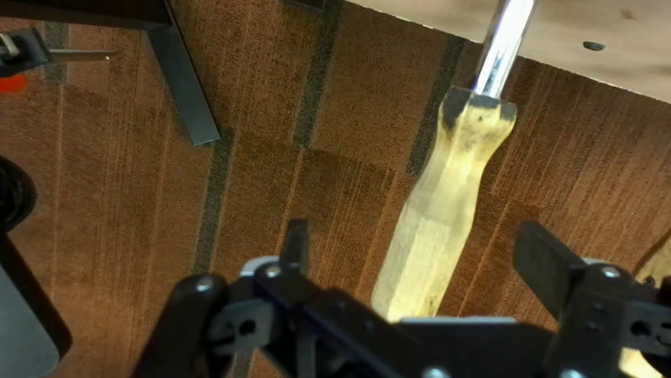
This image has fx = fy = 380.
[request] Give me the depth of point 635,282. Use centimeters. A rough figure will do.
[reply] approximately 12 centimetres
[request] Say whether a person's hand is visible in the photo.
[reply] No, no hand is visible.
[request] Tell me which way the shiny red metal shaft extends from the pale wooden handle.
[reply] The shaft is silver, and extends upward.
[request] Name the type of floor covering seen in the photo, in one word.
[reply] Carpet
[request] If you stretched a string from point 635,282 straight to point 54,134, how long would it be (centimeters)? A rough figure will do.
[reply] approximately 123 centimetres
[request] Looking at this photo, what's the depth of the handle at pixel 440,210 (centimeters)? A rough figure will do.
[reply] approximately 21 centimetres
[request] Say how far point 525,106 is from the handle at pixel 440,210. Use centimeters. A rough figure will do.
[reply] approximately 98 centimetres
